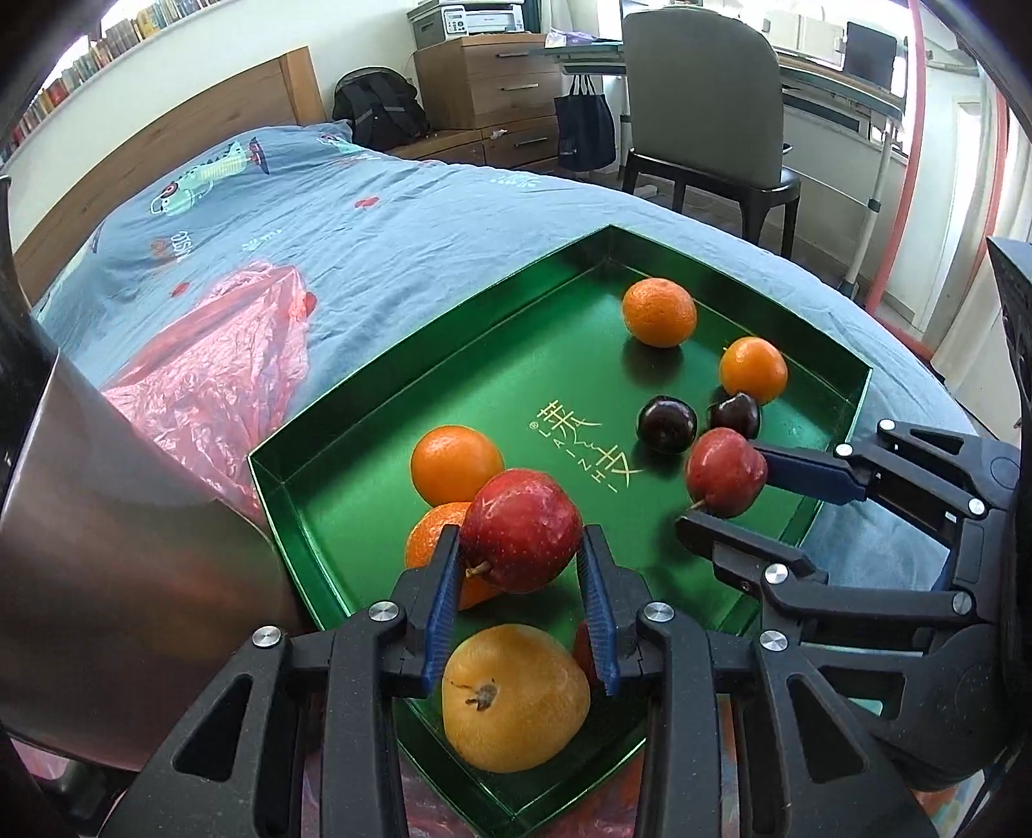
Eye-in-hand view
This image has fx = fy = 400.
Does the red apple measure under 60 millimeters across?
Yes.
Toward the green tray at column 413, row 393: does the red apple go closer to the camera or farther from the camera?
farther
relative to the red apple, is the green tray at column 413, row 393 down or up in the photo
up
